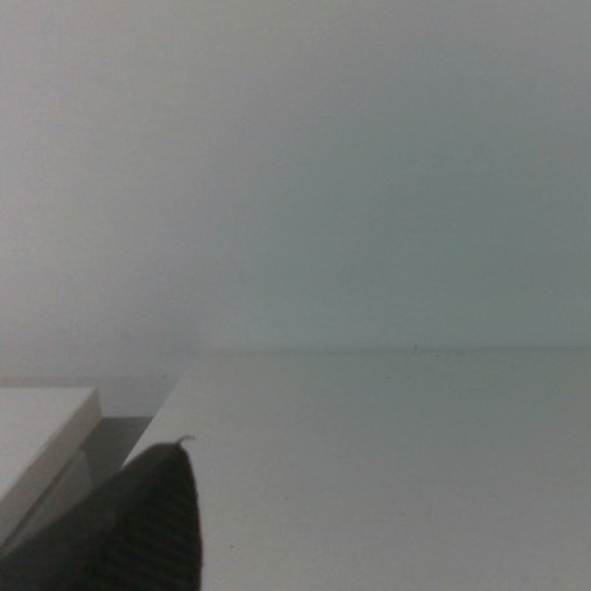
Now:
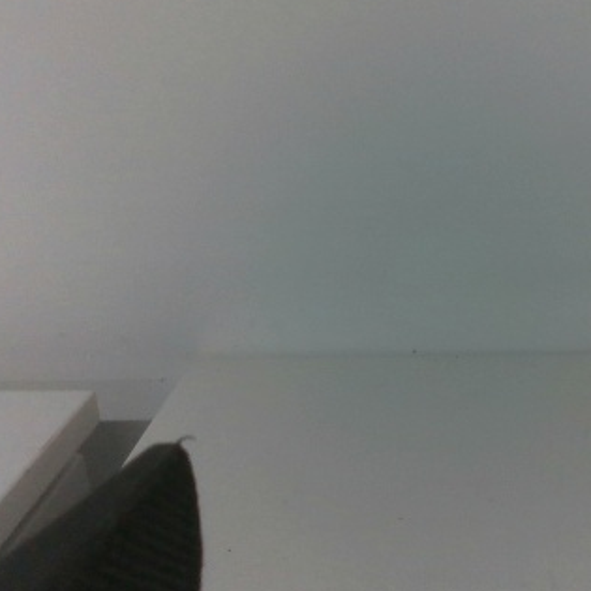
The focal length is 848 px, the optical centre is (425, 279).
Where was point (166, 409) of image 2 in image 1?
[167, 407]
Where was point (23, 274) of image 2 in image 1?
[24, 271]
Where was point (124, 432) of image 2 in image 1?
[126, 429]
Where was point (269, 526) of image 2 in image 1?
[270, 523]
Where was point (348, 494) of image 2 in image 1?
[349, 491]
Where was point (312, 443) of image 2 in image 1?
[314, 440]
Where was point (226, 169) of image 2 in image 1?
[227, 166]
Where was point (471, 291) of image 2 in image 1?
[473, 288]
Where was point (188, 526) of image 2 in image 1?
on the gripper
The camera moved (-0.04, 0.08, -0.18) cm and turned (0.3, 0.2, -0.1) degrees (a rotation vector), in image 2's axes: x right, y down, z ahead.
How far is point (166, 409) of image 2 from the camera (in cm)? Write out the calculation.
In image 1: (167, 407)
Lens distortion: small
Without the rotation = (167, 407) rotated by (-0.3, -0.2, 0.1) degrees = (163, 411)
Parallax in x = 163 - 166 = -3 px, too small to triangulate
Depth ≈ 60.0 cm
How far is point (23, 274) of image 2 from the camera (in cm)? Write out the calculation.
In image 1: (24, 271)
Lens distortion: small
Without the rotation = (24, 271) rotated by (-0.3, -0.2, 0.1) degrees = (20, 275)
Parallax in x = 20 - 23 = -3 px, too small to triangulate
Depth ≈ 65.9 cm
